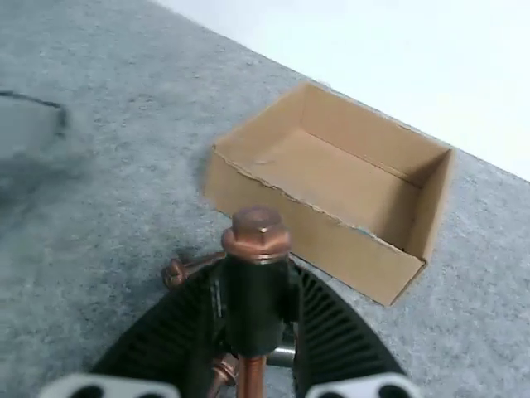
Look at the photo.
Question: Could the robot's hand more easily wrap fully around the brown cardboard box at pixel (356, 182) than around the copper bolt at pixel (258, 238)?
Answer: No

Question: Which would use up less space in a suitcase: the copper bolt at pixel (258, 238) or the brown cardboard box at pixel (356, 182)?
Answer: The copper bolt

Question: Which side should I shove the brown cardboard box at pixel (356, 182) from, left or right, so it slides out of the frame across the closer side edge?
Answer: Left

